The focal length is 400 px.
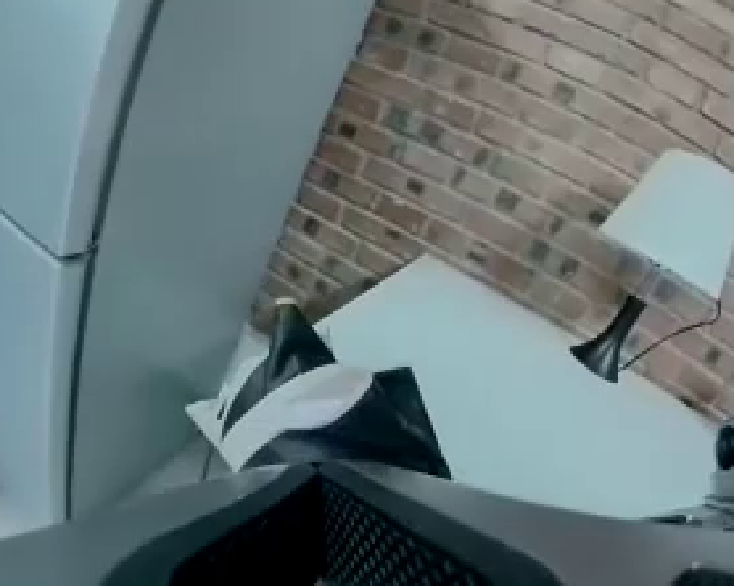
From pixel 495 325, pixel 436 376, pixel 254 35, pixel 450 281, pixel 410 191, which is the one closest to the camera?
pixel 436 376

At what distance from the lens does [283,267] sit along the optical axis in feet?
3.104

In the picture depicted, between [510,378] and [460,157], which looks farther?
[460,157]

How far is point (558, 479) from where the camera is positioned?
33.7 cm

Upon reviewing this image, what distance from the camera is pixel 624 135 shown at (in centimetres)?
67.5

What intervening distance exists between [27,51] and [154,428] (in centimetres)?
73.3

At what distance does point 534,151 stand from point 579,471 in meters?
0.584

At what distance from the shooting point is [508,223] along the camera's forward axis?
0.777 meters

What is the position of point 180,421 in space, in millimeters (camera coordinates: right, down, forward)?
(-438, 313, 871)

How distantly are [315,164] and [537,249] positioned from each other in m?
0.499

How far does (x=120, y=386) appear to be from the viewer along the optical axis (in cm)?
57.1

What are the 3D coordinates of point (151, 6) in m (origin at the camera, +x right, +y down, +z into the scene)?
(-0.196, -0.274, 0.293)

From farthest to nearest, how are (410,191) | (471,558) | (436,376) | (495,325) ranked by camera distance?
1. (410,191)
2. (495,325)
3. (436,376)
4. (471,558)

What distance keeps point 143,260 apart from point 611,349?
0.726 m

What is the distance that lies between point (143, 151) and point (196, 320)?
1.286 ft

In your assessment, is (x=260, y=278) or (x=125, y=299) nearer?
(x=125, y=299)

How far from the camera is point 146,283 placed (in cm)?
51.0

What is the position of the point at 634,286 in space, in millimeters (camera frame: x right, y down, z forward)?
(525, -9, 732)

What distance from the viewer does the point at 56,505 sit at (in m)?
0.531

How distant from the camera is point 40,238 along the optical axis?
1.108 ft

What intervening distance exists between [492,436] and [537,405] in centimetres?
12.5

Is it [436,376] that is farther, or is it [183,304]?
[183,304]

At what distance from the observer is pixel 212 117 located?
0.462 metres
